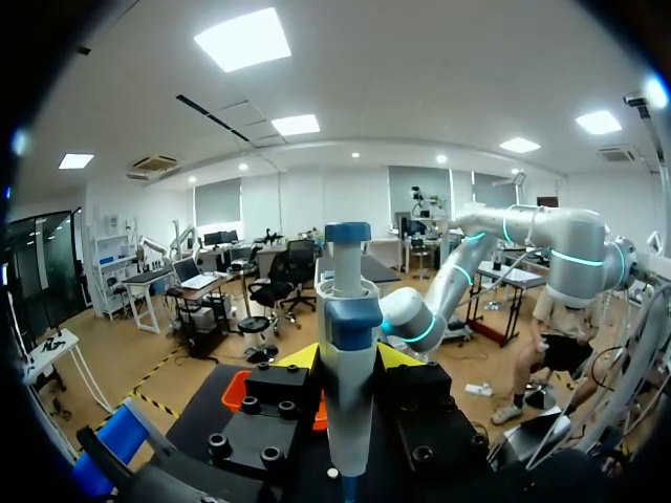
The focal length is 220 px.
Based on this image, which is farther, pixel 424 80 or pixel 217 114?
pixel 217 114

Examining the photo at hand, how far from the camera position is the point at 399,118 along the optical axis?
2.517 m

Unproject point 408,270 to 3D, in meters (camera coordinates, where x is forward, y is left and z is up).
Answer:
(4.977, -1.409, -0.191)

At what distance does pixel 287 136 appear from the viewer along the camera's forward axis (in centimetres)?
302.8

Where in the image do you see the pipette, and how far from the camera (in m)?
(348, 315), 0.076 m

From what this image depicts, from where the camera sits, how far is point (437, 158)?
4.102 metres

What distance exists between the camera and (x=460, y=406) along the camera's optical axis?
1202 mm

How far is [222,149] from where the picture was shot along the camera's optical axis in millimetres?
2981

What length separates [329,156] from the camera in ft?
13.440

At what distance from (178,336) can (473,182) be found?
697.0 centimetres

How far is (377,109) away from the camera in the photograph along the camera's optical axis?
2261 millimetres

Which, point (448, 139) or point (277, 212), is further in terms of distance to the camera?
point (277, 212)

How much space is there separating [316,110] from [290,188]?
2.763 metres

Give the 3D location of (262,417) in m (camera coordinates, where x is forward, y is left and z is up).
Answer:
(0.056, 0.027, -0.051)

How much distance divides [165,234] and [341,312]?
6.019 meters

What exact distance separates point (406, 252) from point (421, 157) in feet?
6.869

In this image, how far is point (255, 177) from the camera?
4.785m

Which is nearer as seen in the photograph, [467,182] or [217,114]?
[217,114]
